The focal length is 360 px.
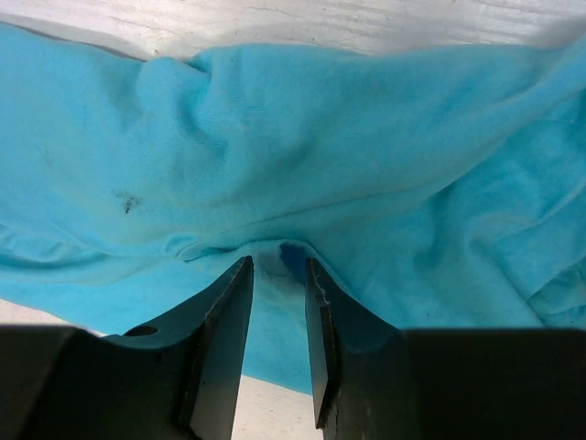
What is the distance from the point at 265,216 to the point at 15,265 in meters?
0.20

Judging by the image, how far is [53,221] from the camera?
0.20 meters

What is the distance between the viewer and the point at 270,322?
0.20 metres

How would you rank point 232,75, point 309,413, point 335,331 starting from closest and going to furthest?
point 335,331 < point 232,75 < point 309,413

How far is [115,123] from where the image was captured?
0.15 m

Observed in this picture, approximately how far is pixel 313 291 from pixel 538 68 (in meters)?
0.10

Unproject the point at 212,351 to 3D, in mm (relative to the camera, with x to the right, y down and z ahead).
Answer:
(-18, 28, 80)

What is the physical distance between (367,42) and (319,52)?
2.3 cm

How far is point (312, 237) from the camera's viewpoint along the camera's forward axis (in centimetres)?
15.7

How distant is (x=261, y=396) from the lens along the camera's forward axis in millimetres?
233

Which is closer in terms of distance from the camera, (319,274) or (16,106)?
(319,274)

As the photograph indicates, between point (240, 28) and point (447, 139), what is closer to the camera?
point (447, 139)

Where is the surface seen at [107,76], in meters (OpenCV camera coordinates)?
(-0.081, -0.065, 0.154)

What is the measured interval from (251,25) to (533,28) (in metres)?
0.10

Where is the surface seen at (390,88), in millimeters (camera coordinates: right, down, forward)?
(32, -45, 118)

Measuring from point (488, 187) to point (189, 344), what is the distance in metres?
0.12

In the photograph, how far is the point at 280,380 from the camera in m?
0.22

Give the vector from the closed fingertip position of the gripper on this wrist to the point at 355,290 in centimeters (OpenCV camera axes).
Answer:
(3.5, 1.4, 1.9)

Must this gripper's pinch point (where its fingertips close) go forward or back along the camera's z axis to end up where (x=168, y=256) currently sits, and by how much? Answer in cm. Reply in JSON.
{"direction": "forward", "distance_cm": 4.2}

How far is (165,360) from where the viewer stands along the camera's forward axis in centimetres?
5.1

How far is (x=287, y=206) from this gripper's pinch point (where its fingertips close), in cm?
2.5

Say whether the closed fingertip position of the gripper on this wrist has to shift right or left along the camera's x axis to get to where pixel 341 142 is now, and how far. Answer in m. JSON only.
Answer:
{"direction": "right", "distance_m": 0.024}

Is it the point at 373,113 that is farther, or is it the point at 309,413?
the point at 309,413

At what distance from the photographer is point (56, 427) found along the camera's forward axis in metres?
0.03

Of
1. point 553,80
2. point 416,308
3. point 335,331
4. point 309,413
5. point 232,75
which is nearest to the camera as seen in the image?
point 335,331

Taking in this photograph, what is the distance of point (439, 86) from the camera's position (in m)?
0.11

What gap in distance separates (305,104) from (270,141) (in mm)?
19
